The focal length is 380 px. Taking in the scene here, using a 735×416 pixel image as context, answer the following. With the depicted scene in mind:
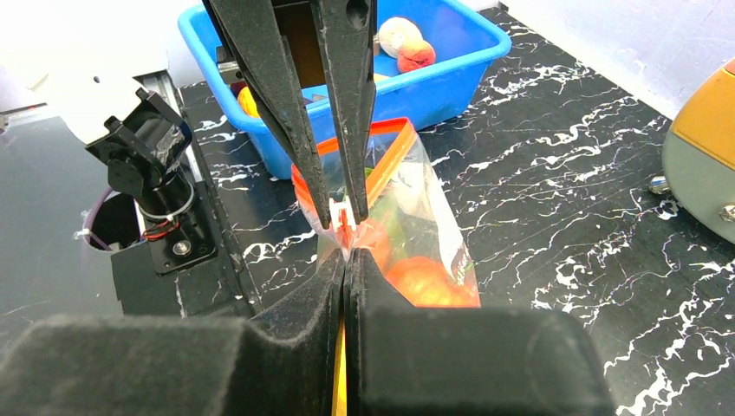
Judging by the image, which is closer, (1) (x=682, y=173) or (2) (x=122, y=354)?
(2) (x=122, y=354)

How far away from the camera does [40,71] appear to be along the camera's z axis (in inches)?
12.24

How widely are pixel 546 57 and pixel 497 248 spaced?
472 millimetres

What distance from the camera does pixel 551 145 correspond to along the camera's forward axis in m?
0.566

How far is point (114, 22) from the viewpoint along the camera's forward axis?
563mm

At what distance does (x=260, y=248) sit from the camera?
0.444 meters

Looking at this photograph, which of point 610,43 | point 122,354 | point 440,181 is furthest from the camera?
point 610,43

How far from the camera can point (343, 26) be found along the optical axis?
0.425 ft

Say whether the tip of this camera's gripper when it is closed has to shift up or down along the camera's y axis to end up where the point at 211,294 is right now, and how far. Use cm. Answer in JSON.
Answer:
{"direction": "down", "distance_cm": 7.3}

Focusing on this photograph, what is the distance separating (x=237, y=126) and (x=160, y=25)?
34.7 cm

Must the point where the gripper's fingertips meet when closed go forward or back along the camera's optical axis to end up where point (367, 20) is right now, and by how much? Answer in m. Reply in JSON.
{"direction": "back", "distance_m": 0.018}

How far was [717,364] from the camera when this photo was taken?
0.374 meters

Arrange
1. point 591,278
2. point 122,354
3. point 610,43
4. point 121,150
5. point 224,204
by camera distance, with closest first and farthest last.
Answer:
point 122,354 < point 121,150 < point 591,278 < point 224,204 < point 610,43

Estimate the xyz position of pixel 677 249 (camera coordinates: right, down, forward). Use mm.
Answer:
(381, 46, 457)

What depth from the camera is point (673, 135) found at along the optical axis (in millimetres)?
447

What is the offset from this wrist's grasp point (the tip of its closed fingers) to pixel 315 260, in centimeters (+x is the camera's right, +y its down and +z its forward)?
(-5.3, 3.9, 28.7)

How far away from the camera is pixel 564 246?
0.455 meters

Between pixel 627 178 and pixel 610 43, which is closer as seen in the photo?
pixel 627 178

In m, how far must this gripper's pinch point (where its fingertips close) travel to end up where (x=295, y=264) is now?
0.295

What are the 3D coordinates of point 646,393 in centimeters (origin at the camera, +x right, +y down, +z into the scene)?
(26.7, 17.4, 35.6)

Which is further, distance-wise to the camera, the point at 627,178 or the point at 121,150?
the point at 627,178

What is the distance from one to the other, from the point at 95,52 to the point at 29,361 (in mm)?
414

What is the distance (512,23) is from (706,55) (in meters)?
0.352

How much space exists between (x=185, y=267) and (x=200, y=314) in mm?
63

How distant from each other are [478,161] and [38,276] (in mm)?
561

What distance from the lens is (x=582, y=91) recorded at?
2.143 ft

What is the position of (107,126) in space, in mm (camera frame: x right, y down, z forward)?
(-239, -79, 342)
